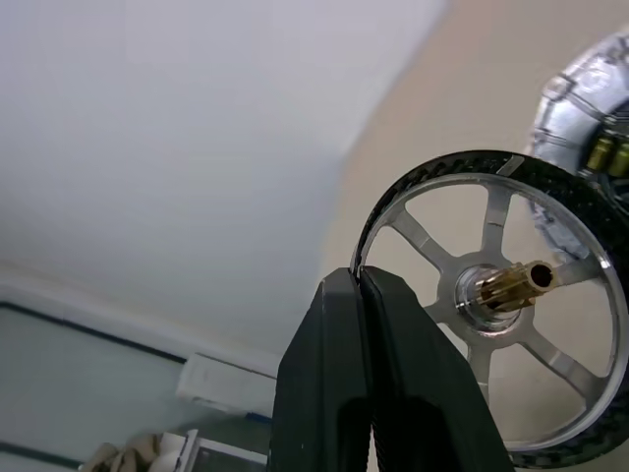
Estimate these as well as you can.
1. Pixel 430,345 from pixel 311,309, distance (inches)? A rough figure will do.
1 in
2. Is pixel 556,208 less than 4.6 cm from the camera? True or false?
false
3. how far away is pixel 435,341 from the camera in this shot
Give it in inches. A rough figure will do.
3 in
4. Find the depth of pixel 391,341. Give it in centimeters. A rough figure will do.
7 cm
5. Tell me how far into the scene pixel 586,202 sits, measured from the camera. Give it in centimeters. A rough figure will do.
10 cm
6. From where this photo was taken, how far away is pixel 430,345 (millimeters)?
65 mm
